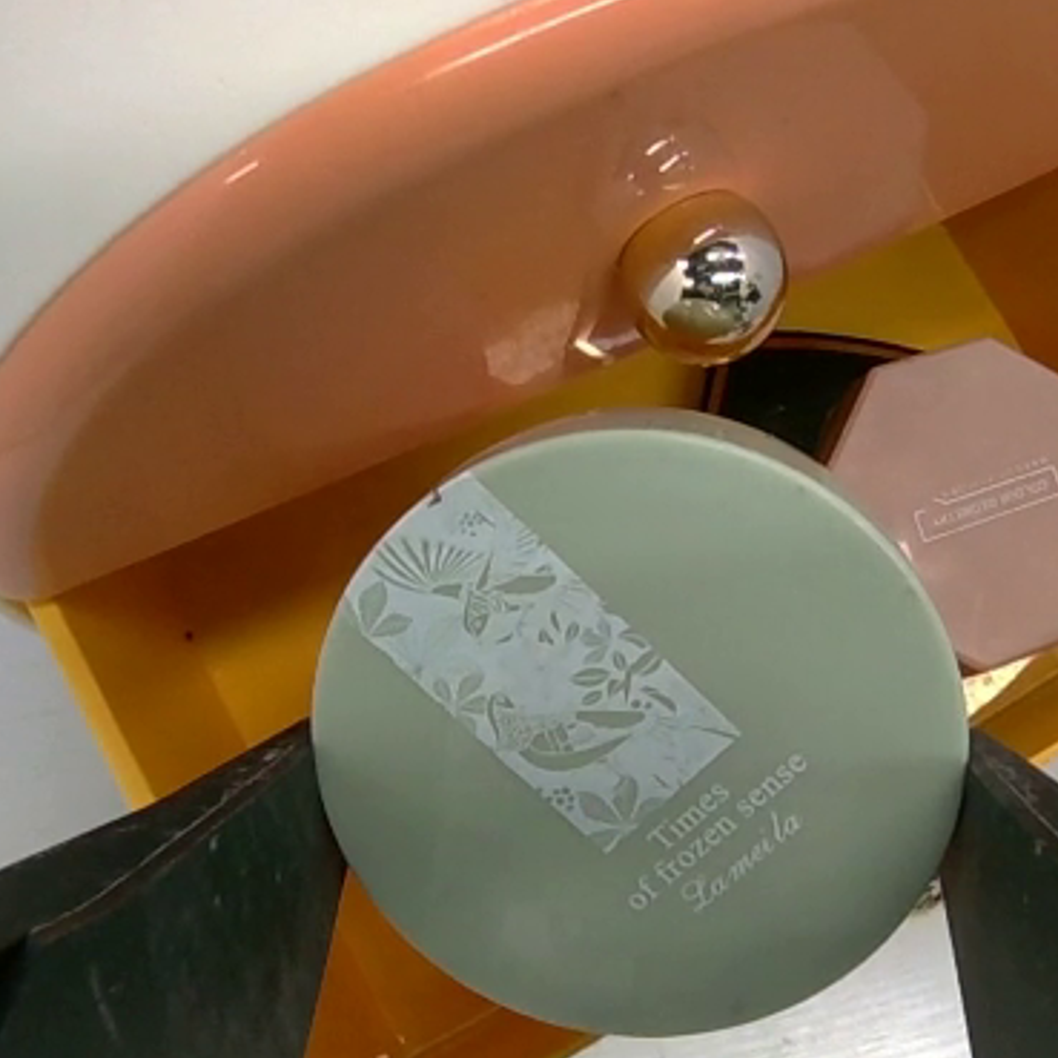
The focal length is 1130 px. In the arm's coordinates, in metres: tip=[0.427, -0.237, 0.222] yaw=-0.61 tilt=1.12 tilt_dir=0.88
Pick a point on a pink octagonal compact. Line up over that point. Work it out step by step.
Pink octagonal compact: at (984, 494)
Spot straight below the gripper: (643, 751)
Error right in the image ≈ 0.073 m
Error up in the image ≈ 0.057 m
Image right, in the arm's axes = (cos(yaw), sin(yaw)) = (cos(-0.61), sin(-0.61)) = (0.820, -0.573)
Image up, in the arm's axes = (-sin(yaw), cos(yaw)) = (0.573, 0.820)
Move = error right × image right + error up × image up = 0.073 × (0.820, -0.573) + 0.057 × (0.573, 0.820) = (0.093, 0.005) m
New position = tip + move = (0.427, -0.237) + (0.093, 0.005) = (0.520, -0.232) m
Distance to move = √(0.093² + 0.005²) = 0.093 m
Lined up already (within 0.02 m)? 0.093 ≥ 0.02, so no
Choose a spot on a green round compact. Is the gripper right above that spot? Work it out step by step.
Green round compact: at (640, 721)
Spot straight below the gripper: (643, 751)
Error right in the image ≈ -0.004 m
Error up in the image ≈ 0.001 m
Image right, in the arm's axes = (cos(yaw), sin(yaw)) = (cos(-0.61), sin(-0.61)) = (0.820, -0.573)
Image up, in the arm's axes = (-sin(yaw), cos(yaw)) = (0.573, 0.820)
Move = error right × image right + error up × image up = -0.004 × (0.820, -0.573) + 0.001 × (0.573, 0.820) = (-0.003, 0.003) m
New position = tip + move = (0.427, -0.237) + (-0.003, 0.003) = (0.424, -0.234) m
Distance to move = √((-0.003)² + 0.003²) = 0.004 m
Lined up (within 0.02 m)? 0.004 < 0.02, so yes
